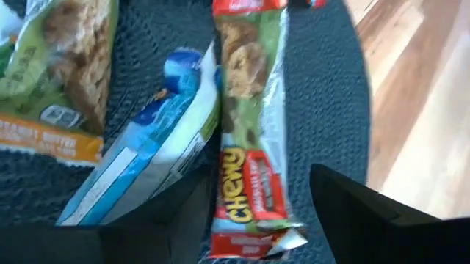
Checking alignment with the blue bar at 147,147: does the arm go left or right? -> left
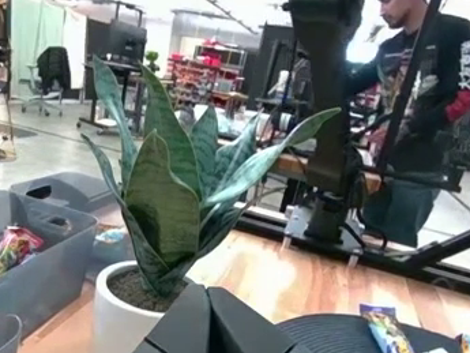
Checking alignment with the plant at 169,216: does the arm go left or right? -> left
